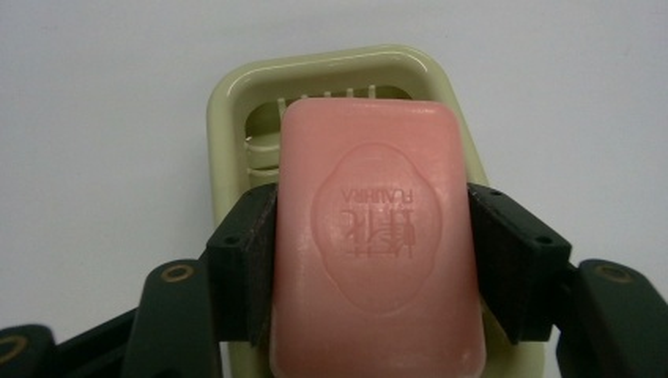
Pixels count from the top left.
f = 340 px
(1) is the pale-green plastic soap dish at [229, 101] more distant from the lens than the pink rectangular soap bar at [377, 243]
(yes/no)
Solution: yes
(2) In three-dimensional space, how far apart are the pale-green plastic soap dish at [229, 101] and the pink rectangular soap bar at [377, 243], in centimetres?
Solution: 7.1 cm
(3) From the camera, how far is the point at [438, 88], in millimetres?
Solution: 120 mm
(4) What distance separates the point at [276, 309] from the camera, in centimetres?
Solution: 7.7 cm
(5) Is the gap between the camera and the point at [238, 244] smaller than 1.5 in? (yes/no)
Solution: no
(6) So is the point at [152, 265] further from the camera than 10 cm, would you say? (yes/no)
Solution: yes
